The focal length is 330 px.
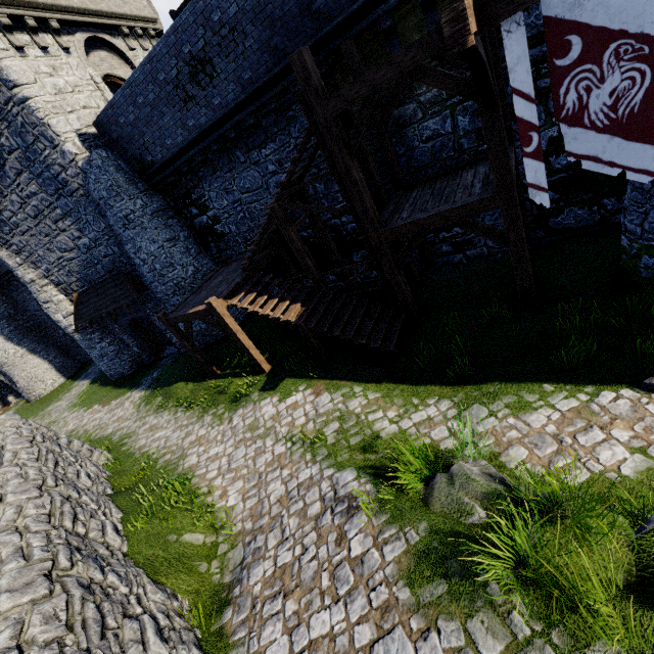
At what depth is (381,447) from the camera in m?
6.86

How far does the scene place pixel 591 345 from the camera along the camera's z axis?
651 centimetres

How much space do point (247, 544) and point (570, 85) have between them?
9.15m

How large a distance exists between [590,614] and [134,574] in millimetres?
6353

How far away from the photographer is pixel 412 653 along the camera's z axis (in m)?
3.50

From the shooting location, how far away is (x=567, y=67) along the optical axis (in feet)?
13.8

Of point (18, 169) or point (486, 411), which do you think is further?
point (18, 169)

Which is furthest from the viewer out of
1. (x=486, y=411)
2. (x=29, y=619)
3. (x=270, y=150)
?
(x=270, y=150)

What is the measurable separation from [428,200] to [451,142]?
96.4 inches

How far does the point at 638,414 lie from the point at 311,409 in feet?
21.4

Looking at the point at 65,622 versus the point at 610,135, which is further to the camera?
the point at 610,135

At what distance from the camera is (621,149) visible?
14.9ft

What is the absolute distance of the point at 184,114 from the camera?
11594 mm

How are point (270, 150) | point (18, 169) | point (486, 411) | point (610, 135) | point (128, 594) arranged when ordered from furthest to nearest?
point (18, 169) > point (270, 150) > point (486, 411) > point (128, 594) > point (610, 135)

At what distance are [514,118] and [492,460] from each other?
28.4 feet

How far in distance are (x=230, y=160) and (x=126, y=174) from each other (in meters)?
4.86

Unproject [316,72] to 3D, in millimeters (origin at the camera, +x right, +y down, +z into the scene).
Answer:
(-221, -5251, 6734)

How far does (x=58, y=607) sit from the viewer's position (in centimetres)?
386

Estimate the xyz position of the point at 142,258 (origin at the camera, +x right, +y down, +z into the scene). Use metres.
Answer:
(-8.13, -3.04, 14.42)

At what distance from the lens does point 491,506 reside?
4363 mm

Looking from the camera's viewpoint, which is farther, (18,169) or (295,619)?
(18,169)

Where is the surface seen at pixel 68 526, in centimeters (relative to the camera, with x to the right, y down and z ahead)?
(-452, 350, 572)

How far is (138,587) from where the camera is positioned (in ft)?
17.4
